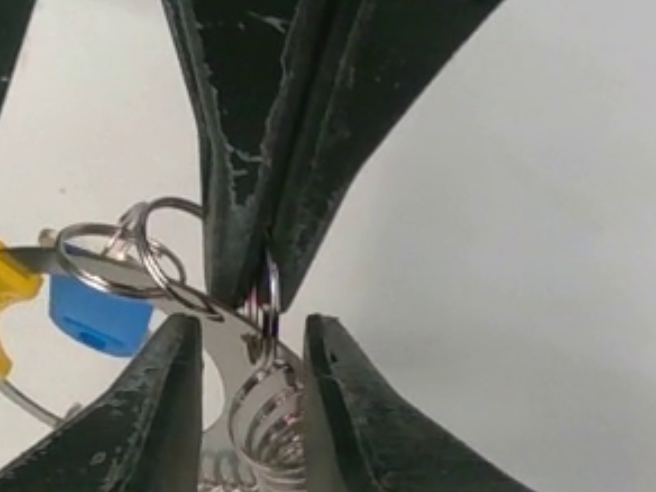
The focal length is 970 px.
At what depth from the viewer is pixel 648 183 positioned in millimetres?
486

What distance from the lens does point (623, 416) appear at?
43.6 centimetres

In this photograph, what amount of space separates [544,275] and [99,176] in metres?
0.203

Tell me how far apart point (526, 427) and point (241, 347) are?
0.920ft

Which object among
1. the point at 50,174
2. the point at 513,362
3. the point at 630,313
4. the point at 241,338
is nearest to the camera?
the point at 241,338

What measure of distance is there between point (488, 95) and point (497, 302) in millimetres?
102

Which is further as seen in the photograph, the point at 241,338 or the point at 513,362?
the point at 513,362

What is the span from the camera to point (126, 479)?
0.084m

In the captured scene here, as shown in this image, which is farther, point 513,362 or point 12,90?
point 513,362

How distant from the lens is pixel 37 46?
1.264 feet

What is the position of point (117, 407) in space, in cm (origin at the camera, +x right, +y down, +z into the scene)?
(-2.3, 1.7, 10.3)

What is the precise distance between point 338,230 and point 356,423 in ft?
1.025

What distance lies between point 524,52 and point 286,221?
36.9 cm

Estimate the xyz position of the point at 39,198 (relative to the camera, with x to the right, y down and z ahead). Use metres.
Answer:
(-0.111, -0.018, 0.365)

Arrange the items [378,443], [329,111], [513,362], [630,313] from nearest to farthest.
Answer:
[378,443]
[329,111]
[513,362]
[630,313]

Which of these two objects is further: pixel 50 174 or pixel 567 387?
pixel 567 387

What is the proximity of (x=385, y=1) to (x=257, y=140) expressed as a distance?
28mm

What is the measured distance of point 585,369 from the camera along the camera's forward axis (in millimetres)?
437

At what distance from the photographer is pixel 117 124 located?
387 millimetres

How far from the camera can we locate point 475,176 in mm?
447

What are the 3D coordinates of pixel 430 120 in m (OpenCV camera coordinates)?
(0.046, -0.058, 0.447)

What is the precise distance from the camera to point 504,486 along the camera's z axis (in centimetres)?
8.7

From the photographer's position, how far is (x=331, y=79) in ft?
0.379
